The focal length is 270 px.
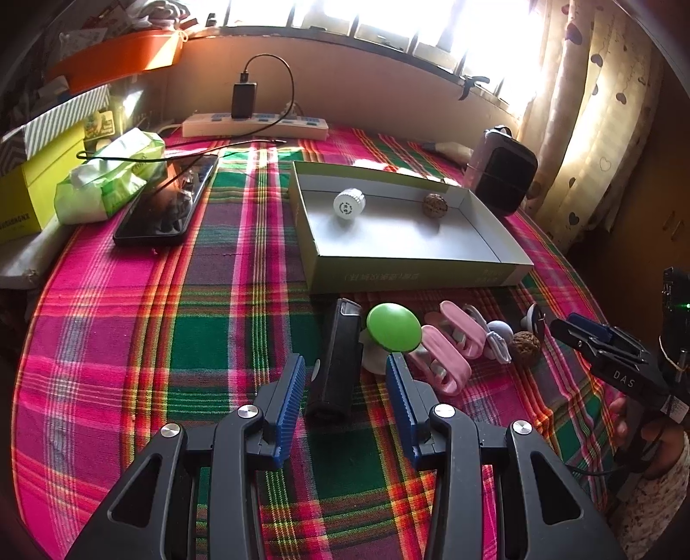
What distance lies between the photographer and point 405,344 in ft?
0.457

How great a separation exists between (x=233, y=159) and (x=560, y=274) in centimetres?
52.5

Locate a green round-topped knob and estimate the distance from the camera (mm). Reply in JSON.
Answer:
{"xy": [393, 328], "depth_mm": 145}

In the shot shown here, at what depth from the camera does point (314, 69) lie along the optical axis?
1.367 ft

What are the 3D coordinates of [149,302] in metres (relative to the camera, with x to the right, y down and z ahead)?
(-0.132, 0.007, 0.145)

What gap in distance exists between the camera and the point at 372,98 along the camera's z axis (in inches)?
19.10

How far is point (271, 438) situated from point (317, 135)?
44.8cm

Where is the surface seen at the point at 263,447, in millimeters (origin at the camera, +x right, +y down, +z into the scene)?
(-24, 46, 66)

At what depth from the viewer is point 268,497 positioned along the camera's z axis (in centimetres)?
9.7

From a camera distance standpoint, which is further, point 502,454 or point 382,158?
point 382,158

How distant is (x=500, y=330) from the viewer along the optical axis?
0.179m

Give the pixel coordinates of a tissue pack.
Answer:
(108, 181)

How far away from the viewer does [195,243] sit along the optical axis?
188mm

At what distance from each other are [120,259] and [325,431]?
0.203m

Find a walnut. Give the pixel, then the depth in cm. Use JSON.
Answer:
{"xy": [526, 348], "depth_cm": 17.5}

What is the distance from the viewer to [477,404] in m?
0.156

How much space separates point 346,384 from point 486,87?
79.9 centimetres

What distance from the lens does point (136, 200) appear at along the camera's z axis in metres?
0.190

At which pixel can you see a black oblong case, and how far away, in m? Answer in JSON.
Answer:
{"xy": [339, 358], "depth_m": 0.130}

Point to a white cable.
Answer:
(496, 345)

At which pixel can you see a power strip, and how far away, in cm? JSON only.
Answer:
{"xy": [255, 125], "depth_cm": 35.4}

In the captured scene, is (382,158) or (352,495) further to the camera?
(382,158)

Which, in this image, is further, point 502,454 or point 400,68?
point 400,68
